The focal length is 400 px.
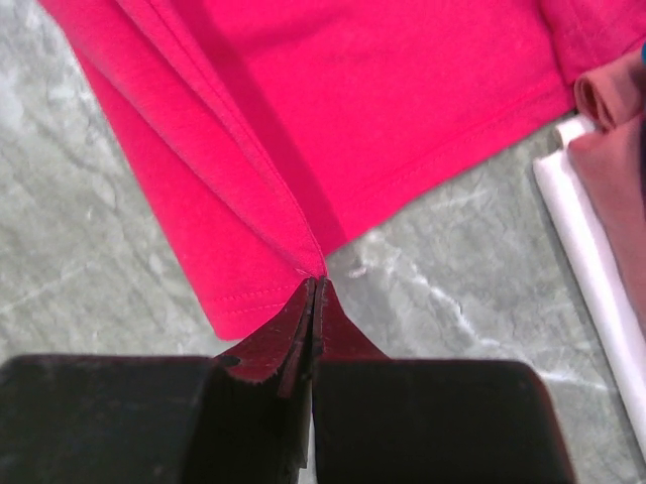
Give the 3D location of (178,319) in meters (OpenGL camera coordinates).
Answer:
(-0.074, -0.038, -0.192)

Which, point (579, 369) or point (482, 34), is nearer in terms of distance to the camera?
point (482, 34)

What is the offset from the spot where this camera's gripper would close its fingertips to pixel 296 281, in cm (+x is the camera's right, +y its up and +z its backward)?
(-1.0, 0.0, -2.3)

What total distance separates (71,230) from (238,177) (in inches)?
3.36

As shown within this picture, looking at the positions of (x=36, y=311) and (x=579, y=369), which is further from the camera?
(x=579, y=369)

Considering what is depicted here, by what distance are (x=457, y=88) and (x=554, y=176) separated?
6.0 centimetres

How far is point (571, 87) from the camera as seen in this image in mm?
179

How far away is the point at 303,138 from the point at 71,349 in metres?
0.151

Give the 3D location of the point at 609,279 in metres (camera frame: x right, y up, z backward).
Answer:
(0.131, -0.019, -0.185)

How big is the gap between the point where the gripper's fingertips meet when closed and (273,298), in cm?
3.4

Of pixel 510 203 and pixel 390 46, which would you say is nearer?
pixel 390 46

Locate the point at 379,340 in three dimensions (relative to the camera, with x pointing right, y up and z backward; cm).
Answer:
(2.5, -5.2, -20.5)

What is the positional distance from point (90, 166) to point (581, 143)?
211 millimetres

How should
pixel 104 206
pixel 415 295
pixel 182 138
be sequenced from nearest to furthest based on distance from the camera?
pixel 182 138 < pixel 104 206 < pixel 415 295

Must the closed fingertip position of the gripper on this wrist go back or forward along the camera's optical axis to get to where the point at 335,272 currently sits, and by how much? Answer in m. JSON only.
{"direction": "forward", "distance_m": 0.045}

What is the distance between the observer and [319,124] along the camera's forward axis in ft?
0.571

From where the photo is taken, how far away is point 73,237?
17.9 cm

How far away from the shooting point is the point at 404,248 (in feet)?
0.639

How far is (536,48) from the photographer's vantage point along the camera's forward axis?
0.175m

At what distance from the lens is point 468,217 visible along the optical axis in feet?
0.637

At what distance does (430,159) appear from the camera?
18.2 centimetres

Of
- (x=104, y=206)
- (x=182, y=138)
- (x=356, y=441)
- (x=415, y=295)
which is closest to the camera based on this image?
(x=356, y=441)

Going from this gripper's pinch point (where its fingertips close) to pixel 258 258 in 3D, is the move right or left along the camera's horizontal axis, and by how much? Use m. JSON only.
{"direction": "left", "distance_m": 0.026}

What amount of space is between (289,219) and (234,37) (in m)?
0.078

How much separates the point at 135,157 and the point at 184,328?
8.3cm

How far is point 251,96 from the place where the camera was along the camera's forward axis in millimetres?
168

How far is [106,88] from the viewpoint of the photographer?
16.4 cm
